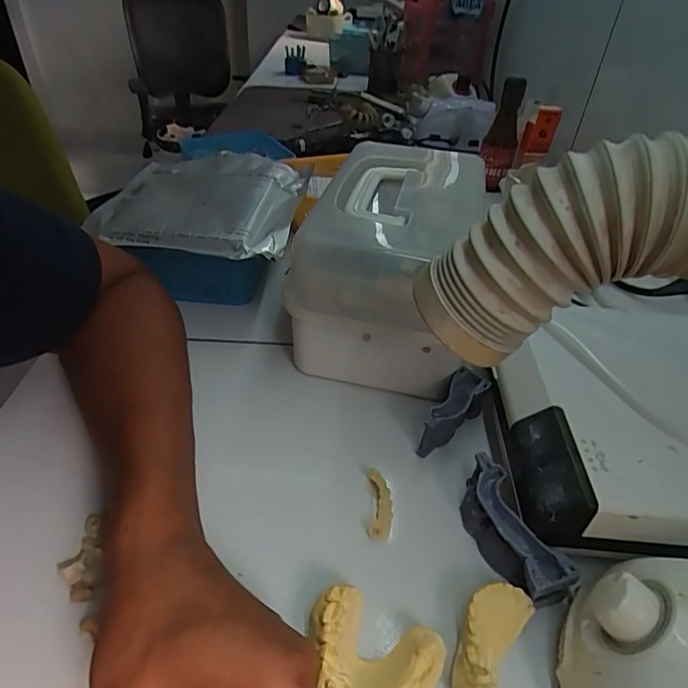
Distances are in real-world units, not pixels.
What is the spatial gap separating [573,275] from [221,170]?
40.1cm

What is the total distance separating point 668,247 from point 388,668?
0.232 metres

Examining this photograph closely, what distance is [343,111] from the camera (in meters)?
0.765

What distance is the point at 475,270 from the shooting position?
0.216m

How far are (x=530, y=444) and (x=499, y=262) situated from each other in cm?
14.9

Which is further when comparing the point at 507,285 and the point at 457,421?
the point at 457,421

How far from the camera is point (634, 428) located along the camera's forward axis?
0.989 ft

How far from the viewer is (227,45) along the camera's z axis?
1495 mm

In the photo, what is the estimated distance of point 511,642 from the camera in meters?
0.256

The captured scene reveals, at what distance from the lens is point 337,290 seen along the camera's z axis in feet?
1.189

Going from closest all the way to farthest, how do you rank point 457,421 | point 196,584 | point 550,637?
point 196,584, point 550,637, point 457,421

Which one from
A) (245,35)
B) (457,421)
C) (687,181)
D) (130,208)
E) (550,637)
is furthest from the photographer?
(245,35)

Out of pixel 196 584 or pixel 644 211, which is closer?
pixel 644 211

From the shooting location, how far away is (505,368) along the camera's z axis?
1.164ft

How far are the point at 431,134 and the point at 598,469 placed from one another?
0.629 m

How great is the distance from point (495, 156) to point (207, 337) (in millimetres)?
474

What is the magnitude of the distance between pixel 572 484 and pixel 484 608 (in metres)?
0.084

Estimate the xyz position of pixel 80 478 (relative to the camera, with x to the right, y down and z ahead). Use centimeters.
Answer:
(-17.0, 8.7, 31.3)

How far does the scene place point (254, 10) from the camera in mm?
1435

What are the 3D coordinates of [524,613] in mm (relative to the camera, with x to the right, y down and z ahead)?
(99, 147, 265)

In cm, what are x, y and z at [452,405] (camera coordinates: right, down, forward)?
(8.0, 4.5, 35.6)

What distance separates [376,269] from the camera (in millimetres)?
350

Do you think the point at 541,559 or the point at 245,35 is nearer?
the point at 541,559
